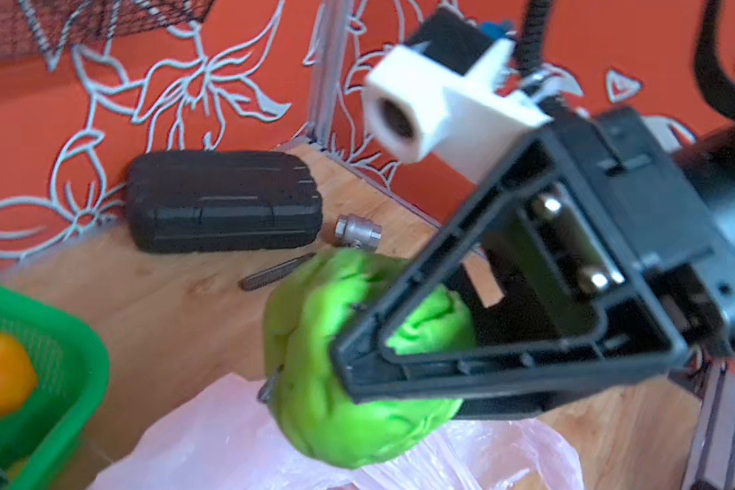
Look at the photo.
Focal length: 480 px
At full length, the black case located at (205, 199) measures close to 0.24 m.
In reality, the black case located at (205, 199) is 0.14 m wide.
